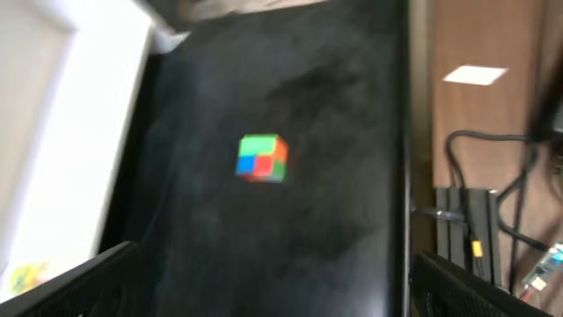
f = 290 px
* **the cube at <262, 148> offset from the jaw tips along pointing direction:** 27.1cm
* **the cube at <262, 148> lateral displacement from the fingertips:** left 2.8cm
